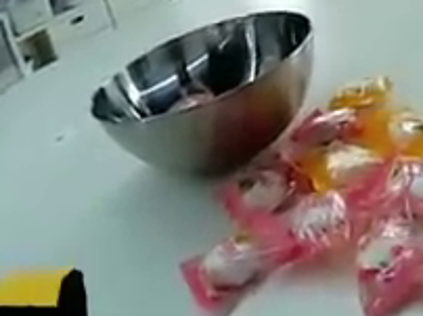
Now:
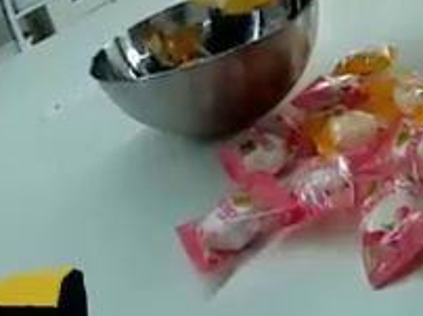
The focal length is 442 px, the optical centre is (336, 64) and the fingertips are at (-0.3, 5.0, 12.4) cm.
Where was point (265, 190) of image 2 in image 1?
[265, 227]
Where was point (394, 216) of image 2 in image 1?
[388, 254]
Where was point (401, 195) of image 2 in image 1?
[394, 233]
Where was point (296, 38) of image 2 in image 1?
[292, 77]
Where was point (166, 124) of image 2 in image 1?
[167, 162]
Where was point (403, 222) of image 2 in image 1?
[397, 260]
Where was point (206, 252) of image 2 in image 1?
[208, 289]
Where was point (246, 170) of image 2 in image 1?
[245, 207]
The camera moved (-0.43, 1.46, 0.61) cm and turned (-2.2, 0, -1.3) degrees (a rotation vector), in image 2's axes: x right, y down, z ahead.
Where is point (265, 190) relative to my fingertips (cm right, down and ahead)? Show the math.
Match in image 1: (265, 227)
Lens distortion: too large to triangulate
Estimated depth ≈ 25.1 cm
Right of the camera ≈ -4.2 cm
Down from the camera ≈ 7.4 cm
Offset = (right, down, depth) − fingertips = (-4.2, 7.4, 25.1) − (-0.3, 5.0, 12.4) = (-3.9, 2.4, 12.7) cm
Between the fingers? no
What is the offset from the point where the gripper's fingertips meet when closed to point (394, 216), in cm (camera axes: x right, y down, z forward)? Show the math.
Match in image 1: (388, 254)
Lens distortion: too large to triangulate
Estimated depth ≈ 20.8 cm
Right of the camera ≈ 2.9 cm
Down from the camera ≈ 7.5 cm
Offset = (right, down, depth) − fingertips = (2.9, 7.5, 20.8) − (-0.3, 5.0, 12.4) = (3.2, 2.5, 8.4) cm
Between the fingers? no
